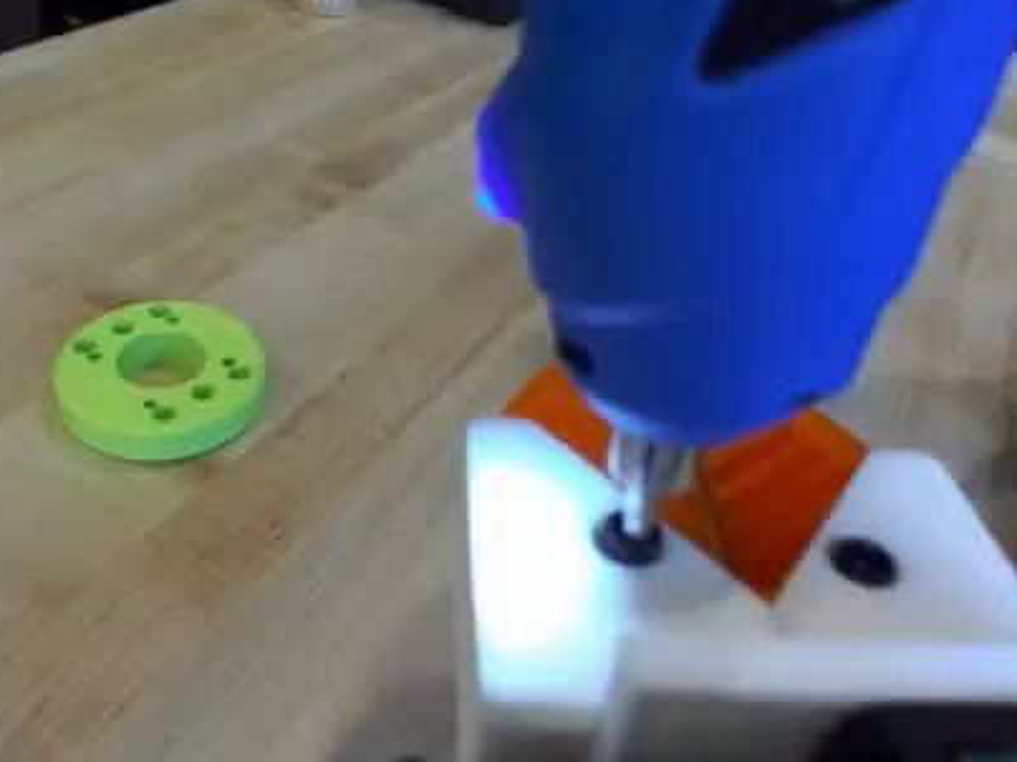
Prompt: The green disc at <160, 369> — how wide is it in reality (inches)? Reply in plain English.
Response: Width-wise, the green disc at <160, 369> comes in at 3.3 in.

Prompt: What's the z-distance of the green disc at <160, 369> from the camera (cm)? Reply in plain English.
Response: The green disc at <160, 369> lies at roughly 41.0 cm from the camera.

